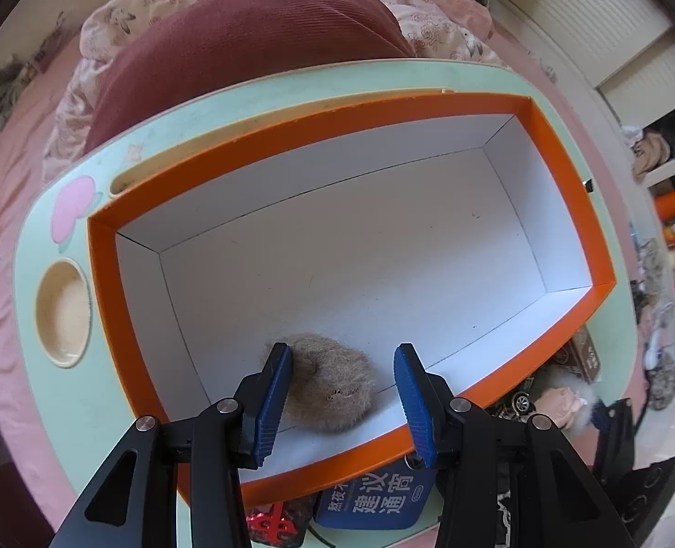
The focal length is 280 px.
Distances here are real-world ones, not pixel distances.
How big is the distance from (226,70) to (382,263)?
0.18m

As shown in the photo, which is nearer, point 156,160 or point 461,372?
point 461,372

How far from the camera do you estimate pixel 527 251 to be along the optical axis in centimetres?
16.6

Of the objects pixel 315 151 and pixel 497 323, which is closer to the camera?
pixel 315 151

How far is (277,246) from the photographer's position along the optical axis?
0.501 feet

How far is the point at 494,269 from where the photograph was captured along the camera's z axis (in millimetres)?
162

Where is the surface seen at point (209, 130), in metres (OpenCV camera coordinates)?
(-0.087, -0.098, 0.162)

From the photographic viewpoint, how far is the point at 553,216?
13.7 cm

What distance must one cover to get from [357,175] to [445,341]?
10.9cm

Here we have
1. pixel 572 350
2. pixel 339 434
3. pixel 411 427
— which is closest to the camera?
pixel 411 427

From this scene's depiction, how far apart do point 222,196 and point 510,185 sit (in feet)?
0.60

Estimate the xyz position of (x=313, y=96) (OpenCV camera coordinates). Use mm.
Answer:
(-18, -128, 175)

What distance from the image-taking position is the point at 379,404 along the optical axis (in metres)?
0.12

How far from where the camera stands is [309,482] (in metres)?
0.08

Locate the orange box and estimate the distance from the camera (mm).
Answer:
[568,191], 120 mm

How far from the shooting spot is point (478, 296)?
6.18 inches

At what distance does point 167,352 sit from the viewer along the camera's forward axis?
0.375 ft

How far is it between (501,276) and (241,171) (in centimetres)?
16.2
